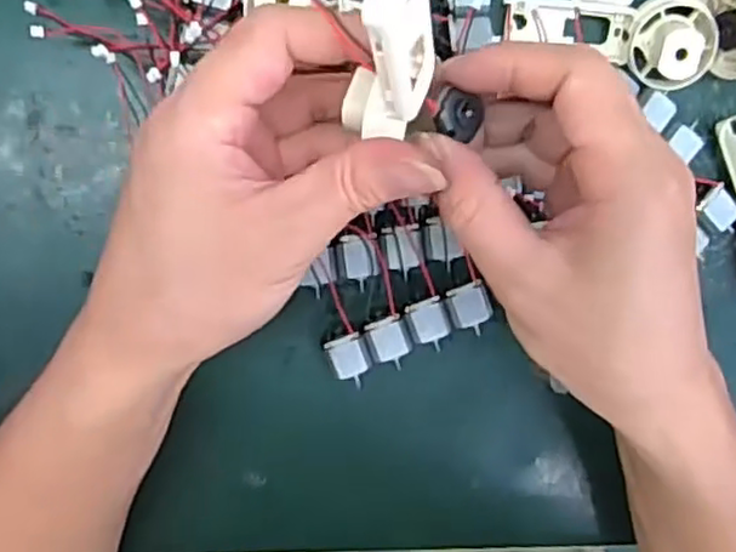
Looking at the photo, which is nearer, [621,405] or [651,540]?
[621,405]

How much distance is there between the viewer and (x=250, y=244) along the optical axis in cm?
24.1

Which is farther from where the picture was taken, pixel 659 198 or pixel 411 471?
pixel 411 471

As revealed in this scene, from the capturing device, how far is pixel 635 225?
227mm

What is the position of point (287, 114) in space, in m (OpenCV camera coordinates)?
(-0.028, -0.058, 0.286)

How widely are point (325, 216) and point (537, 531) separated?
21.4 cm

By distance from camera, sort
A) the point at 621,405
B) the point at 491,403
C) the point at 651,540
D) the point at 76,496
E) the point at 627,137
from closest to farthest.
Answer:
the point at 627,137, the point at 621,405, the point at 76,496, the point at 651,540, the point at 491,403

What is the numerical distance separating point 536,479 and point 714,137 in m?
0.183

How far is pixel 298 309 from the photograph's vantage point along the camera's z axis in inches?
14.34

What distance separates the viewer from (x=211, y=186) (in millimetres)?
239

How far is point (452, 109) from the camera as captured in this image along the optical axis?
25.0 centimetres

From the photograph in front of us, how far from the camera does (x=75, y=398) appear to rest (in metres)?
0.265

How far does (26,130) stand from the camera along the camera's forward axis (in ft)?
1.150

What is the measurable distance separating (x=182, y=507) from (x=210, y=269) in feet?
0.561

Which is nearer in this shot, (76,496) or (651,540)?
(76,496)

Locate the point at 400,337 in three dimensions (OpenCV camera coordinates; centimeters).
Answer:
(1.5, 2.8, 35.3)

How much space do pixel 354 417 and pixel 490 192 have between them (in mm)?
161

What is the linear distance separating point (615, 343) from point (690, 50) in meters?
0.161

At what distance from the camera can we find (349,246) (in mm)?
346

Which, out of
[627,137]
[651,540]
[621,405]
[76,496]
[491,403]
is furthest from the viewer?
[491,403]

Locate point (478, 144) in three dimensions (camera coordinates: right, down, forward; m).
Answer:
(0.039, -0.046, 0.274)

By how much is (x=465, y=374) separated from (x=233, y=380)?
10.7 cm

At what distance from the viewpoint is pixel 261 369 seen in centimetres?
36.7
